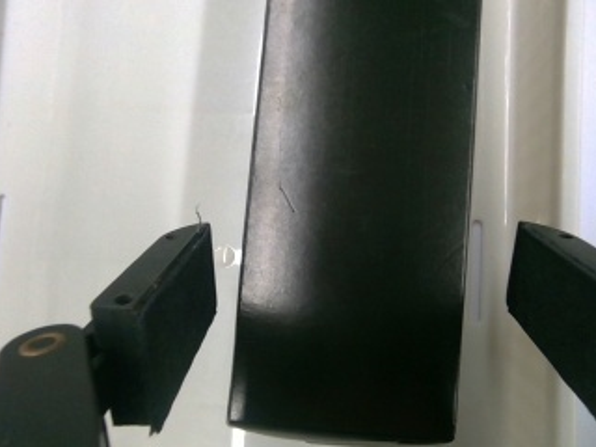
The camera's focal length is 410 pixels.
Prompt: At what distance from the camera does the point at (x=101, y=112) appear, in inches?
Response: 6.1 in

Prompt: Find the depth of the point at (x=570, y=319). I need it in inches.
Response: 2.9 in

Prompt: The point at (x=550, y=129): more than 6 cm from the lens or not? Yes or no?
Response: yes

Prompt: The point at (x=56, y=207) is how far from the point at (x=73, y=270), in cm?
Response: 2.4 cm

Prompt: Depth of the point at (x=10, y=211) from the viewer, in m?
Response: 0.155 m

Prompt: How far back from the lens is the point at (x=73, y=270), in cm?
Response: 15.1 cm

